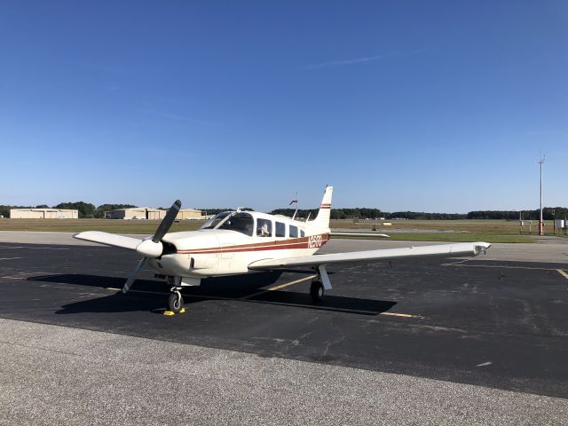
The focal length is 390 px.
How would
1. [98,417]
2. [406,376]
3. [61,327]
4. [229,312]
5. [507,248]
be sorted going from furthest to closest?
[507,248] → [229,312] → [61,327] → [406,376] → [98,417]

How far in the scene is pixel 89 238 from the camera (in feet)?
43.5

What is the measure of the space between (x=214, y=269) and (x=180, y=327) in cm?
178

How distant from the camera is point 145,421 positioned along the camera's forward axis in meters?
3.89

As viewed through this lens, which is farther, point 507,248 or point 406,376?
point 507,248

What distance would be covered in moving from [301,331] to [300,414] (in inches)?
131

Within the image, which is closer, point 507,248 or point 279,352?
point 279,352

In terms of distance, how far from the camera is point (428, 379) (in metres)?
5.04

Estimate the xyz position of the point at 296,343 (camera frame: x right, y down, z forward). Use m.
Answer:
(0.22, 2.21, 6.61)

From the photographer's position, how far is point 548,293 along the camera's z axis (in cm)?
1141

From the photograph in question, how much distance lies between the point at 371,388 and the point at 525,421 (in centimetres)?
159

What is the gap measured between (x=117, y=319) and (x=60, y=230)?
5144 cm

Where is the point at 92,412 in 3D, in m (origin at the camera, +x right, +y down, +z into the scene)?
(-2.00, 2.08, 4.06)

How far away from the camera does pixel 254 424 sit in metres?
3.84

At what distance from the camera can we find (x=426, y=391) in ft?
15.2

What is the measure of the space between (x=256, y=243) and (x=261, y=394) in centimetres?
596

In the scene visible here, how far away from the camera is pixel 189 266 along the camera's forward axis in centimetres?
851

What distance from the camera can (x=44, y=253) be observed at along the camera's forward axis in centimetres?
2209

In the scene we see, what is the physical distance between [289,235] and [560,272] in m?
11.9

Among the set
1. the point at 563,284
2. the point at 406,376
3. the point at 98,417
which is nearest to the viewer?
the point at 98,417

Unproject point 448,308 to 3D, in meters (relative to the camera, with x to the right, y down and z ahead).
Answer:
(4.01, 2.32, 9.47)

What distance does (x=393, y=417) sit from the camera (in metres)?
3.98
